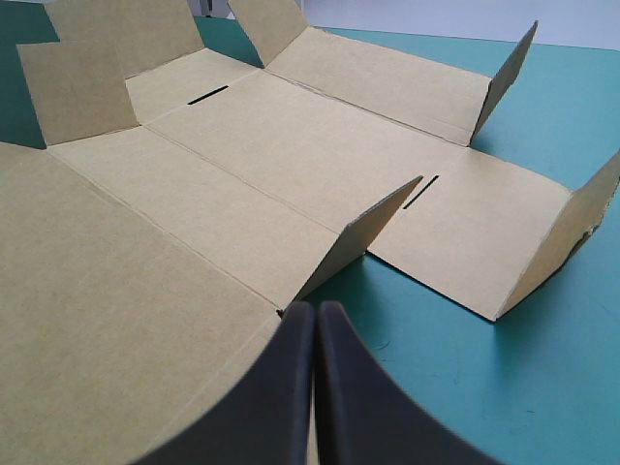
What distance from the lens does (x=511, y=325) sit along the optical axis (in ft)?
1.05

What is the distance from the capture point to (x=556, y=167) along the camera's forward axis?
0.45m

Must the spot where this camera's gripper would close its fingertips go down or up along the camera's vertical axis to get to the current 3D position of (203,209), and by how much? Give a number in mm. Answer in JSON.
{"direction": "up", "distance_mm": 32}

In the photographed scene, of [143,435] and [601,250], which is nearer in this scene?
[143,435]

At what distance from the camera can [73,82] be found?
1.455 feet

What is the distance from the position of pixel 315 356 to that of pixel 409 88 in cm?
49.2

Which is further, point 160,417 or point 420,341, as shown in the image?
point 420,341

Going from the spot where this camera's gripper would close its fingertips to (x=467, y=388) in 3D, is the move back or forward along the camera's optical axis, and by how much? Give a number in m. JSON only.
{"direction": "forward", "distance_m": 0.162}

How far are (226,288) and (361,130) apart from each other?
23.9 centimetres

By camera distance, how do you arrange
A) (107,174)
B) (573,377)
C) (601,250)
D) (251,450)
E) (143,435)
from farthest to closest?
(107,174), (601,250), (573,377), (143,435), (251,450)

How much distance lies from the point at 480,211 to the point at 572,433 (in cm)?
18.2

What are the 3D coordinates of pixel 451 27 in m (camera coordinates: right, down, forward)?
(0.210, -0.268, 0.709)

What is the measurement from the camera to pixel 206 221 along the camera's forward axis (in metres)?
0.38

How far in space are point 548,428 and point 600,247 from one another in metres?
0.17

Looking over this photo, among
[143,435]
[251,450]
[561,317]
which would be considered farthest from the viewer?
[561,317]

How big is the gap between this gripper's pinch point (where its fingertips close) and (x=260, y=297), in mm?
206

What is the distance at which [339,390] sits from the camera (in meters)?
0.08

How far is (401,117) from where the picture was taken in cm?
51.3

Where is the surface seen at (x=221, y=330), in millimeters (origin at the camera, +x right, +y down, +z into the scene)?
(-55, 76, 303)

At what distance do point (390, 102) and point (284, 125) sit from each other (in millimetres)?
127

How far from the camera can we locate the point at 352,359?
0.09 metres

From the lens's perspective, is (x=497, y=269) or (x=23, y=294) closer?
(x=23, y=294)

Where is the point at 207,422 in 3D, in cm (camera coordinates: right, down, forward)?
(-1.5, 3.1, 6.9)

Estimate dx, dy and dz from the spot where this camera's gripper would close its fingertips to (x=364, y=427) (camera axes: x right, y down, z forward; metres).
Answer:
(0.007, -0.001, -0.054)

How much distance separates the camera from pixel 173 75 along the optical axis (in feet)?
1.87

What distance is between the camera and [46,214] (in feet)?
1.22

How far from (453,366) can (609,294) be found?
13.7 cm
